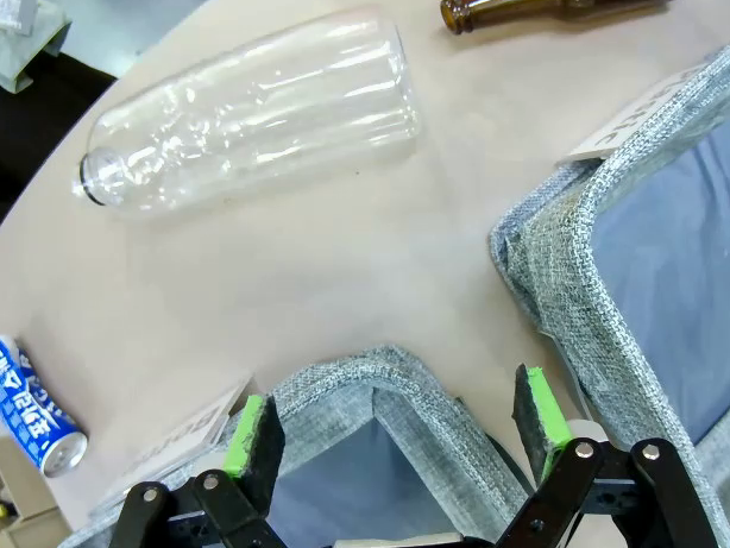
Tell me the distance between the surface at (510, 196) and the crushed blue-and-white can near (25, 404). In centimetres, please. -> 38.5 cm
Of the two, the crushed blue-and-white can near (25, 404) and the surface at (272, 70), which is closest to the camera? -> the surface at (272, 70)
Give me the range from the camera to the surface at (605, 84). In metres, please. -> 0.240 m
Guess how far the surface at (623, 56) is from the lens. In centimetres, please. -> 23.8 cm
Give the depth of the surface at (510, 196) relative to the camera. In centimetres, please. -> 24.5 cm
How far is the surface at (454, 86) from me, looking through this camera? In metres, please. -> 0.258 m
